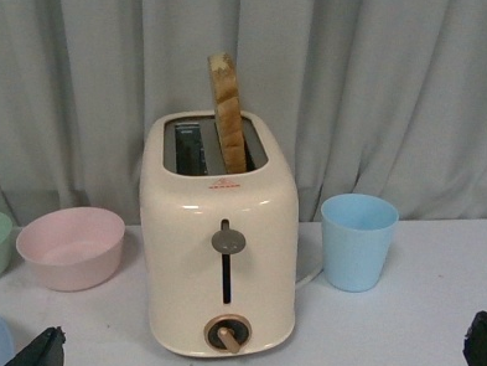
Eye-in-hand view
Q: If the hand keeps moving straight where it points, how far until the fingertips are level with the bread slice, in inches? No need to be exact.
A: 13 inches.
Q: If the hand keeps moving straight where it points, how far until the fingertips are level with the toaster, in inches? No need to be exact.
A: 9 inches.
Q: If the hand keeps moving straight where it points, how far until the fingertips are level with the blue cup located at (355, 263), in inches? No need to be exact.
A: 13 inches.
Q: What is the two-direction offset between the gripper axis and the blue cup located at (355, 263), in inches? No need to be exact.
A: 6 inches right, 8 inches down.
